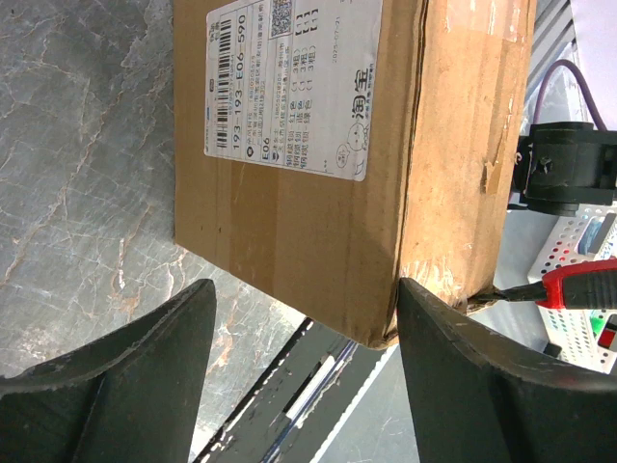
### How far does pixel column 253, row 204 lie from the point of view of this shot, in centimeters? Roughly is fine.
19 cm

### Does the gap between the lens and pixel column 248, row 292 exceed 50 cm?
nope

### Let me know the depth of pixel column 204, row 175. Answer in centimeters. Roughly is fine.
23 cm

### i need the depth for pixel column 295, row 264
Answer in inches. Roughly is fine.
7 in

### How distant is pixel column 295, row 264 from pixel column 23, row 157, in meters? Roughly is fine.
0.17 m

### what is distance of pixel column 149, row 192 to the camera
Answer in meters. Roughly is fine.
0.27 m

